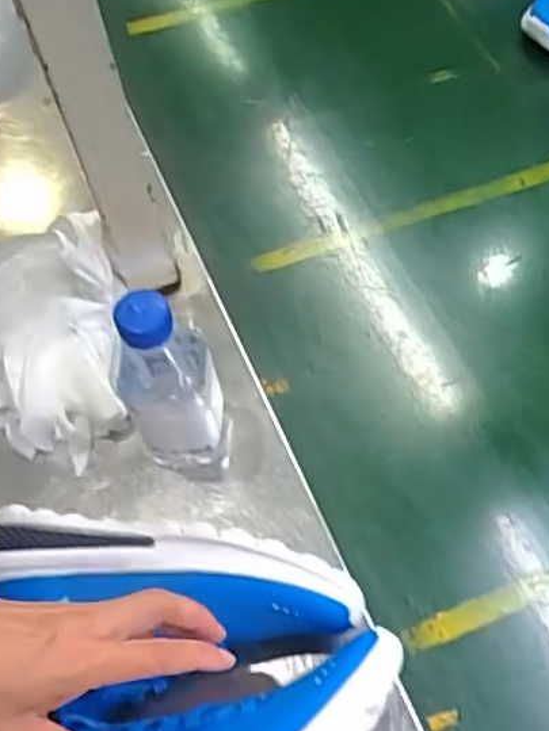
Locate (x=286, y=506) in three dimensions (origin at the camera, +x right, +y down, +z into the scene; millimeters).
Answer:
(9, 101, 550)

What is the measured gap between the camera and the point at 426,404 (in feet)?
2.032

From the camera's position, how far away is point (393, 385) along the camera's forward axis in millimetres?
625

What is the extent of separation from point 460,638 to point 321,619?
0.124 m

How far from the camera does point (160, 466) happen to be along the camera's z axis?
57.2 centimetres

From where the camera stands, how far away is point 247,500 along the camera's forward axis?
0.559 metres

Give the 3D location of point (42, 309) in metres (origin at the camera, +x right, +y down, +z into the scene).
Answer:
(-0.174, -0.041, 0.609)

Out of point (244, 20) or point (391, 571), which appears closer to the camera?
point (391, 571)

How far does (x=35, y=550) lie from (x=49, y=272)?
0.221m

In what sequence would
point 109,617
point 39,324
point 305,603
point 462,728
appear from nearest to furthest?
point 109,617 < point 305,603 < point 462,728 < point 39,324

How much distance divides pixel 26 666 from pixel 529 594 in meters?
0.346

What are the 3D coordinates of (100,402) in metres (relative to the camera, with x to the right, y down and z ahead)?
(-0.124, 0.028, 0.573)

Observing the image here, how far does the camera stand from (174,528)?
0.457 meters

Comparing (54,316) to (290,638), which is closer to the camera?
(290,638)

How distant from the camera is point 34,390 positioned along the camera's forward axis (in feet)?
1.876

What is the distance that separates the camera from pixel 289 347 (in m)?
0.654

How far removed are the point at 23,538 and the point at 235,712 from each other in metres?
0.162

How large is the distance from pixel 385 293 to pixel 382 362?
0.230 ft

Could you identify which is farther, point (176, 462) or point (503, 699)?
point (176, 462)

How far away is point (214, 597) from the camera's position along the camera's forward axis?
446 millimetres

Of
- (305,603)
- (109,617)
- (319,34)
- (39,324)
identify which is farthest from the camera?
(319,34)

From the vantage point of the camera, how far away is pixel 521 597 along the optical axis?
0.530 meters

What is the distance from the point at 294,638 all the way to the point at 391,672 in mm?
71
